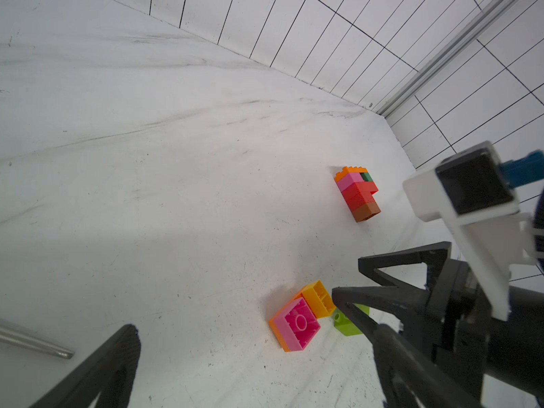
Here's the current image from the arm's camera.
Q1. For alignment with the metal rod at 58,350, how should the TCP move across and up or down in its own frame?
[A] left by 0.128 m; up by 0.058 m
[B] right by 0.128 m; up by 0.058 m
[C] right by 0.128 m; down by 0.058 m
[D] left by 0.128 m; down by 0.058 m
A1. [D] left by 0.128 m; down by 0.058 m

Q2. How far must the jaws travel forward to reach the level of the metal rod at 58,350?
[A] 0.007 m
[B] 0.031 m
[C] 0.015 m
[D] 0.062 m
A2. [B] 0.031 m

